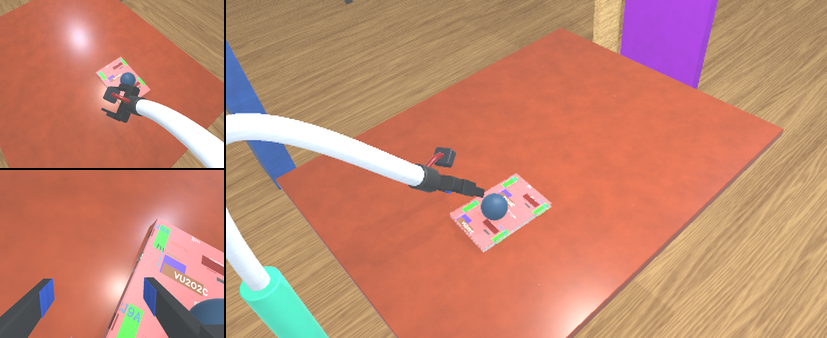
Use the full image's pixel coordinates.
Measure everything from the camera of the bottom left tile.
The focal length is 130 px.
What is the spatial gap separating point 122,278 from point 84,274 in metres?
0.047

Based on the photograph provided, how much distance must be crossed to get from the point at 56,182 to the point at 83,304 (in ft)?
0.644

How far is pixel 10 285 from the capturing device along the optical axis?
0.126 meters

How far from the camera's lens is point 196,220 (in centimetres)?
24.3

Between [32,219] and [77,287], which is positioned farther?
[32,219]

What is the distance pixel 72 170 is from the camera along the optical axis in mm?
223

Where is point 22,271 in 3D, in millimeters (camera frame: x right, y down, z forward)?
(-99, 19, 134)

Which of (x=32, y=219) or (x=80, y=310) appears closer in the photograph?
(x=80, y=310)

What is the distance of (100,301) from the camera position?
0.142m

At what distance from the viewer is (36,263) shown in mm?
141

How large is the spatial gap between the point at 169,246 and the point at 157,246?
0.018 meters

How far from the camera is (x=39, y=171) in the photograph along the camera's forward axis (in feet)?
0.667

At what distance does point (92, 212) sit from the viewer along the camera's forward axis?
193 mm

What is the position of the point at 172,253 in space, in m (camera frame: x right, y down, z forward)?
(0.082, 0.000, 0.179)

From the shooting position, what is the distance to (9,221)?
154 millimetres

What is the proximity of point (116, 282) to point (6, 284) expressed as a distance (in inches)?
4.68
